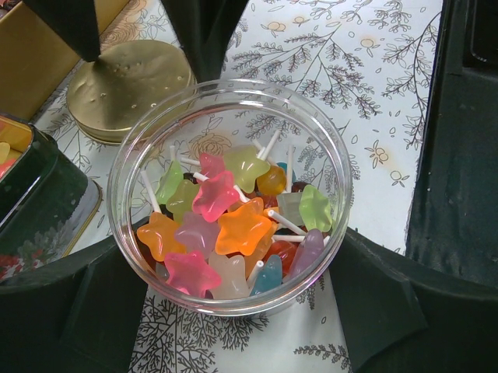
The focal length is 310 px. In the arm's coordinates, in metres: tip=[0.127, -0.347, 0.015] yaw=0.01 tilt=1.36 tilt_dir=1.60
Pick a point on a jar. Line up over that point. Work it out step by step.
Jar: at (219, 120)
Spot straight below the gripper: (240, 226)
Gap right in the picture: about -0.015 m
Gap up in the picture: about 0.074 m
Picture right, in the arm's axes = (cos(yaw), sin(yaw)) = (cos(0.01), sin(0.01)) = (1.000, 0.010)
Picture up, in the arm's axes = (-sin(yaw), cos(yaw)) = (-0.010, 1.000)
Move = gap right * picture right + gap up * picture up = -0.015 * (1.000, 0.010) + 0.074 * (-0.010, 1.000) = (-0.016, 0.074) m
Goal = tip + move = (0.127, -0.347) + (-0.016, 0.074) = (0.111, -0.273) m
Distance to move = sqrt((-0.016)^2 + 0.074^2) = 0.076 m
Lined up already (within 0.02 m)? 0.076 >= 0.02, so no
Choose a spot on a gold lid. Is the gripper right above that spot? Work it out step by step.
Gold lid: at (113, 89)
Spot straight below the gripper: (240, 226)
Gap right in the picture: about -0.082 m
Gap up in the picture: about 0.091 m
Picture right, in the arm's axes = (cos(yaw), sin(yaw)) = (cos(0.01), sin(0.01)) = (1.000, 0.010)
Picture up, in the arm's axes = (-sin(yaw), cos(yaw)) = (-0.010, 1.000)
Move = gap right * picture right + gap up * picture up = -0.082 * (1.000, 0.010) + 0.091 * (-0.010, 1.000) = (-0.083, 0.090) m
Goal = tip + move = (0.127, -0.347) + (-0.083, 0.090) = (0.044, -0.257) m
Distance to move = sqrt((-0.083)^2 + 0.090^2) = 0.122 m
Lined up (within 0.02 m)? 0.122 >= 0.02, so no
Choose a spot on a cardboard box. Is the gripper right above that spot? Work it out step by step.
Cardboard box: at (36, 60)
Spot straight below the gripper: (240, 226)
Gap right in the picture: about -0.134 m
Gap up in the picture: about 0.112 m
Picture right, in the arm's axes = (cos(yaw), sin(yaw)) = (cos(0.01), sin(0.01)) = (1.000, 0.010)
Picture up, in the arm's axes = (-sin(yaw), cos(yaw)) = (-0.010, 1.000)
Move = gap right * picture right + gap up * picture up = -0.134 * (1.000, 0.010) + 0.112 * (-0.010, 1.000) = (-0.135, 0.111) m
Goal = tip + move = (0.127, -0.347) + (-0.135, 0.111) = (-0.008, -0.236) m
Distance to move = sqrt((-0.135)^2 + 0.111^2) = 0.175 m
Lined up (within 0.02 m)? 0.175 >= 0.02, so no
